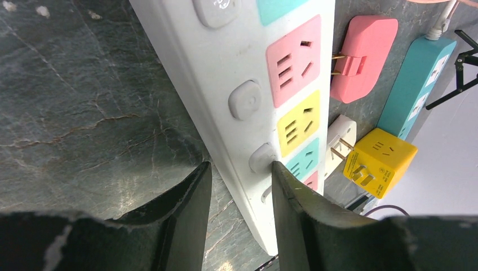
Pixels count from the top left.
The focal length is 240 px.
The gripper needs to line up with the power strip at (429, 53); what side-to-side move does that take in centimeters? 20.6 to the right
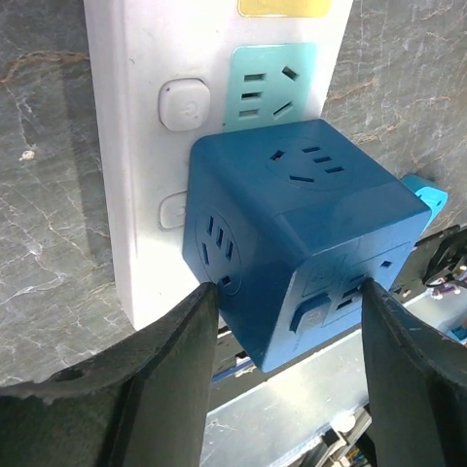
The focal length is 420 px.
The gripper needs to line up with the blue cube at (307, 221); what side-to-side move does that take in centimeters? 0.6 to the right
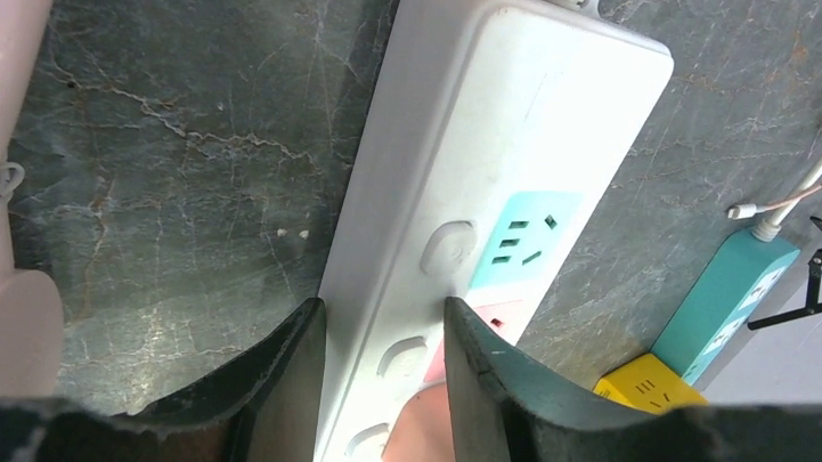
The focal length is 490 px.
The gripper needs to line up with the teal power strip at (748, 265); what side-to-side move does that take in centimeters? 24.7 to the right
